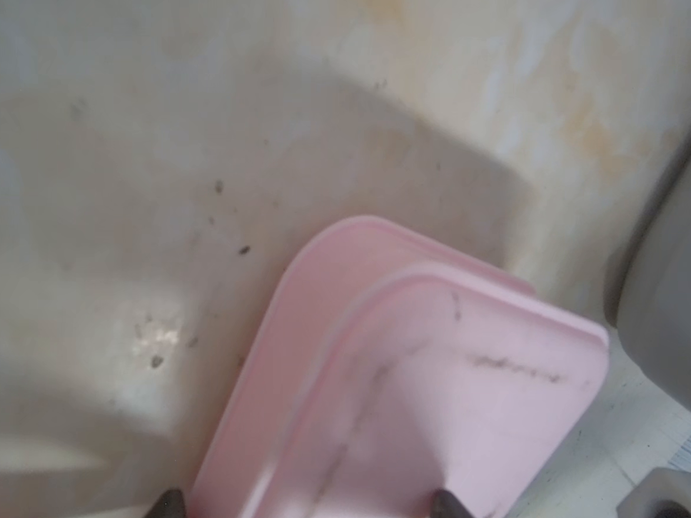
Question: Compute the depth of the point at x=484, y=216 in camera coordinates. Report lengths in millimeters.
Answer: 112 millimeters

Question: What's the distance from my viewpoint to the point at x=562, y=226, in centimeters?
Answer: 14 centimeters

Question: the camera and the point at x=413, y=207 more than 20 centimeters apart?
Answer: no

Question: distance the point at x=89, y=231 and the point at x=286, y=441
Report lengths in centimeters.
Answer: 4 centimeters

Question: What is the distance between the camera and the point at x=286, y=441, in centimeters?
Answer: 6 centimeters

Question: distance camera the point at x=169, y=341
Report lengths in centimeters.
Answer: 7 centimeters

